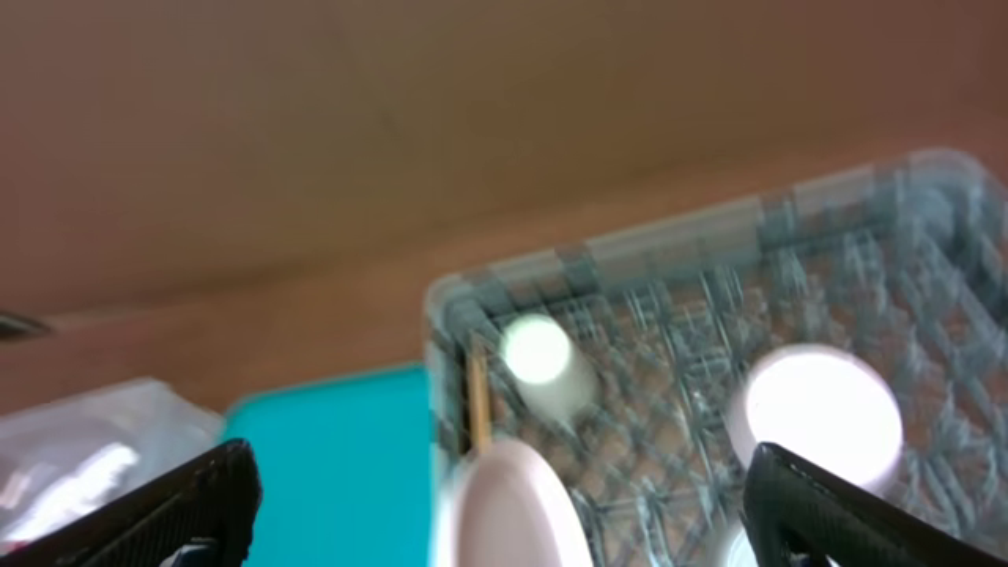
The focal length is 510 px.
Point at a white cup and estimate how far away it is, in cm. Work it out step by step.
Pixel: (552, 369)
Edge pixels: (518, 391), (575, 346)
Size in the image = √((575 - 518)² + (391 - 346)²) = 73 px
True size ≈ 6.1 cm
Depth = focal length × true size / size in the image = 510 × 6.1 / 73 = 42.6 cm
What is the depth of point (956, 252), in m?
0.44
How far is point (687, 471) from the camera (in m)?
0.44
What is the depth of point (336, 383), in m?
0.62
